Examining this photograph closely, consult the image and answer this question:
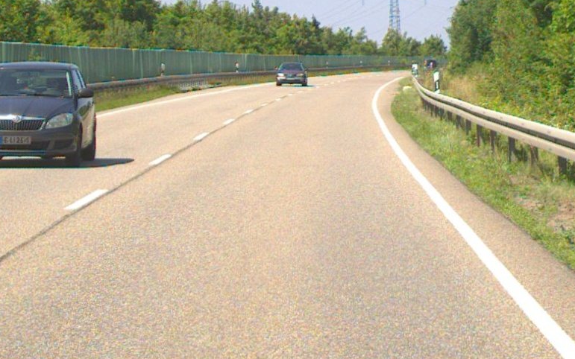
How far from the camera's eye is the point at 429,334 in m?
14.3

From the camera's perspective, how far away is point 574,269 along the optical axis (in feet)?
61.4

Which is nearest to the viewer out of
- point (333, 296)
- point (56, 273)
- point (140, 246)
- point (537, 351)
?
point (537, 351)

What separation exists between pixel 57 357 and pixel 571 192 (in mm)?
16238

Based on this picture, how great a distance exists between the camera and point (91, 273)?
18.0 meters

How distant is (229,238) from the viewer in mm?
21381

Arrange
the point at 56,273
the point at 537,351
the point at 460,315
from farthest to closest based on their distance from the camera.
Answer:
the point at 56,273, the point at 460,315, the point at 537,351

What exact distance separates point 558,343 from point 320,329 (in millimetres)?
1430

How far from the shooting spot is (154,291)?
16.7 metres

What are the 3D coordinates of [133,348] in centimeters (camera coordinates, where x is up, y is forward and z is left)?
(-88, 1347, 81)

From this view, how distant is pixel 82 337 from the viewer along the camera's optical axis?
14032 millimetres

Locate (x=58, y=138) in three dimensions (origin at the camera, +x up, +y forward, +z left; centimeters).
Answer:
(59, 3701, 331)

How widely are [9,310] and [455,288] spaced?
3309 millimetres

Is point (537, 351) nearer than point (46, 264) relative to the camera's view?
Yes

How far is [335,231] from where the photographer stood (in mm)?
22656

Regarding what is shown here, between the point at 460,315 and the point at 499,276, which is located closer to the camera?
the point at 460,315

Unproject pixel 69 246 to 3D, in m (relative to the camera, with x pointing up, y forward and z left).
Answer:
(-0.53, 20.28, 1.72)

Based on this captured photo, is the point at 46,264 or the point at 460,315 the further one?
the point at 46,264

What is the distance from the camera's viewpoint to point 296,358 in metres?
13.0

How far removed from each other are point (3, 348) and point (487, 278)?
5.28 metres

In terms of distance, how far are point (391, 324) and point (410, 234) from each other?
7403 millimetres

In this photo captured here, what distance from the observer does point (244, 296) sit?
16285 millimetres

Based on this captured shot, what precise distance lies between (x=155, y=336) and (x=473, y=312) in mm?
2260
